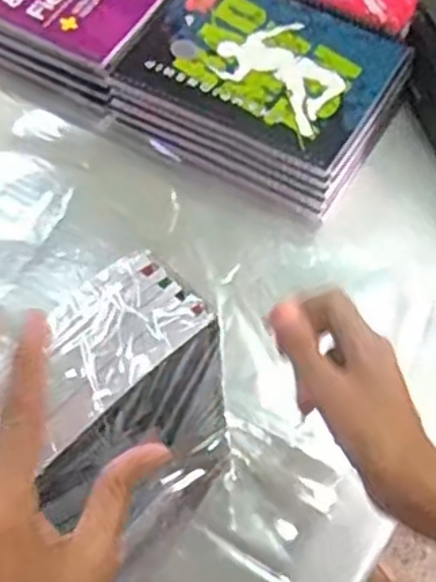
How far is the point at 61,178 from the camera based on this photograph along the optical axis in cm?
65.8

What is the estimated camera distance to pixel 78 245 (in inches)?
25.08

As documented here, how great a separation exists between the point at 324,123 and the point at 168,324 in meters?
0.294

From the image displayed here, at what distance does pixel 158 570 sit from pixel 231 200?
294mm

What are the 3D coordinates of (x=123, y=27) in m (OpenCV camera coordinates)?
(-0.078, -0.214, 0.669)

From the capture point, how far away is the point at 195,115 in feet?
2.120

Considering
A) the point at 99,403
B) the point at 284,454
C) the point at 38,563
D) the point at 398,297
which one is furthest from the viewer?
the point at 398,297

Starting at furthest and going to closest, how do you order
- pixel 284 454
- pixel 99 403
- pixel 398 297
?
pixel 398 297
pixel 284 454
pixel 99 403

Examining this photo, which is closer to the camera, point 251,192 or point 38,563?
point 38,563

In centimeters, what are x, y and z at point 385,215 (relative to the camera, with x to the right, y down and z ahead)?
(13.2, -5.9, 64.1)

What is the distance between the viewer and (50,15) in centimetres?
67.5

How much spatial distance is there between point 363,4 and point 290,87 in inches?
4.31

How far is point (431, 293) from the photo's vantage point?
619 mm

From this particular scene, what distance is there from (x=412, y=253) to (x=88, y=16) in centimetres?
32.7

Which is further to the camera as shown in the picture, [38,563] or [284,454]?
[284,454]

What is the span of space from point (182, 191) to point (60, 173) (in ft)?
0.335

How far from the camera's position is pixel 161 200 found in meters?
0.653

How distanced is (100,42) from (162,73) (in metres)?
0.060

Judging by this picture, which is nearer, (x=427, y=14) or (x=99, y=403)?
(x=99, y=403)

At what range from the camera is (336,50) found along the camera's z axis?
655mm

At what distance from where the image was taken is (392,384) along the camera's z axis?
42.8 cm

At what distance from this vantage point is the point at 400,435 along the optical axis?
0.410m

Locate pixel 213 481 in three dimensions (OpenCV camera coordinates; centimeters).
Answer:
(-0.3, 13.3, 55.0)
